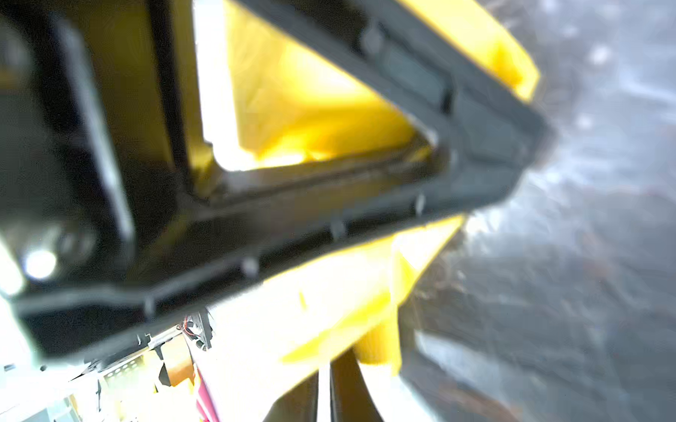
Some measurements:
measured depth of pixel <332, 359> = 78mm
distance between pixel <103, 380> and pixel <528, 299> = 891mm
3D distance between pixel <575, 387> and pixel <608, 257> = 27mm
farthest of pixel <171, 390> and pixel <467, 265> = Pixel <171, 390>
